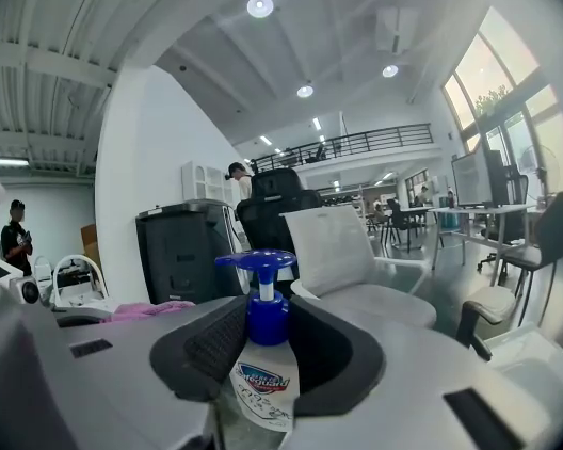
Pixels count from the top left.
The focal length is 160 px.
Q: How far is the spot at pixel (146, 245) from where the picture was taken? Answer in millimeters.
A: approx. 898 millimeters
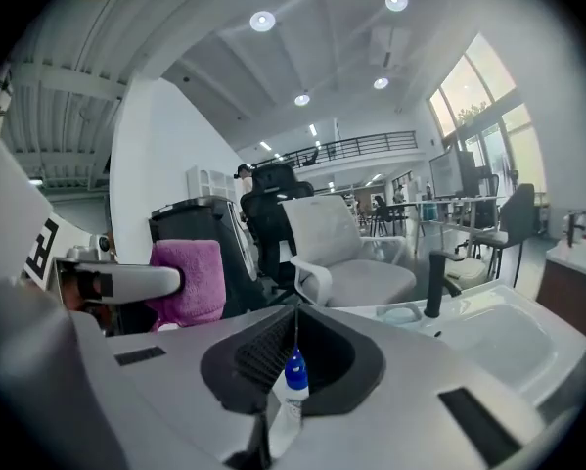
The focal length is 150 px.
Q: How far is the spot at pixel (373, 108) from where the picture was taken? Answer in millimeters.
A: approx. 4179 millimeters
